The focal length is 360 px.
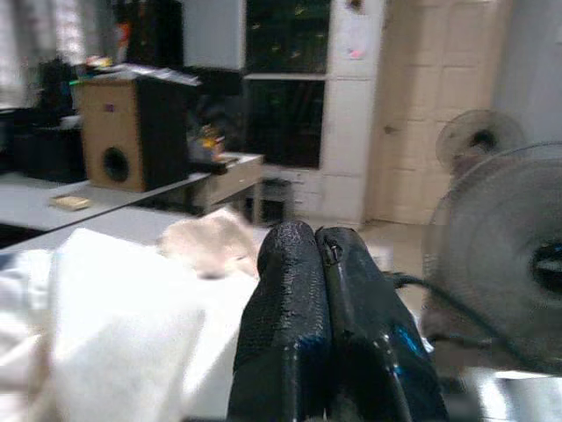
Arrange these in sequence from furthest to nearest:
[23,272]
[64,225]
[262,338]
[64,225] → [23,272] → [262,338]

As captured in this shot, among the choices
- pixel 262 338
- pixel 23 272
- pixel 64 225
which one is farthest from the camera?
pixel 64 225

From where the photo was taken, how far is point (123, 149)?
0.936 meters

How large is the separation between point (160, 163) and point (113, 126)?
6.05 inches

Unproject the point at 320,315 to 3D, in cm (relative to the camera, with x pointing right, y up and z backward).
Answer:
(0.6, -1.7, -6.1)

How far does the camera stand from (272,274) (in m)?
0.070

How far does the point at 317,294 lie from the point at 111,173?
1.011 metres

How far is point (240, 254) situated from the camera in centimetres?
55.3

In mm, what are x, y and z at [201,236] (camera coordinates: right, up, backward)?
(-121, -34, -520)

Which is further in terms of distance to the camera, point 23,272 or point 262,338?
point 23,272

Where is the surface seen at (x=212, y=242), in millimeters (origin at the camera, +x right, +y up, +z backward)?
(-107, -44, -534)

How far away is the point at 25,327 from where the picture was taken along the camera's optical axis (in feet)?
0.751

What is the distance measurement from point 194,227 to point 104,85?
0.631 meters

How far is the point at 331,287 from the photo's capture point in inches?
2.67

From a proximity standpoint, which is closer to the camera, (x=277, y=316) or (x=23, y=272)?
(x=277, y=316)

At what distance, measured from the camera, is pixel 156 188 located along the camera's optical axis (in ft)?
3.305

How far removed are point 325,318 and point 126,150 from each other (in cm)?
98.6

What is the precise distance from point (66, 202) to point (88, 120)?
0.255 m

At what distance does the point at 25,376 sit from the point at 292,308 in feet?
0.698

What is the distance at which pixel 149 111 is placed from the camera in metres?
0.961

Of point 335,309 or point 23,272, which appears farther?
point 23,272

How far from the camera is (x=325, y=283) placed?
70mm

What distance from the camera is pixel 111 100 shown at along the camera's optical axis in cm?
92.3
